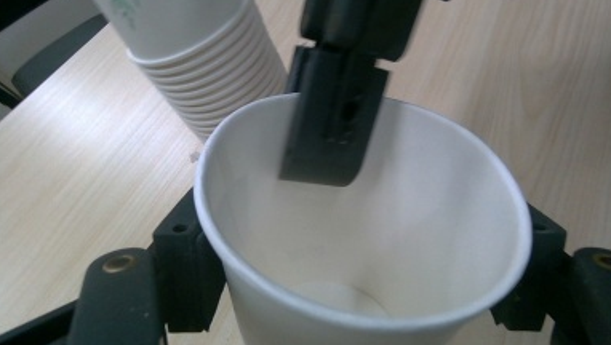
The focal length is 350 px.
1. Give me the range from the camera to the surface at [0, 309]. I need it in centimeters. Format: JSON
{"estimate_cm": 24.3}
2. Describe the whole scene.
A wrist or gripper camera looks down at an open white cup held close to the lens, with black gripper parts around it. Behind it, more white cups are nested together on a light wood-grain table. Something dark is visible in the top left corner.
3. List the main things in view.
White cups, black gripper parts, light wood-grain table
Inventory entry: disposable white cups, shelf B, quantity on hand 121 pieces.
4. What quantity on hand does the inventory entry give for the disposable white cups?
121 pieces
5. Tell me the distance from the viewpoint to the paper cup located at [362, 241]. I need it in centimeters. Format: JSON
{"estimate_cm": 11.4}
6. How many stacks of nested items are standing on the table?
There is one stack.
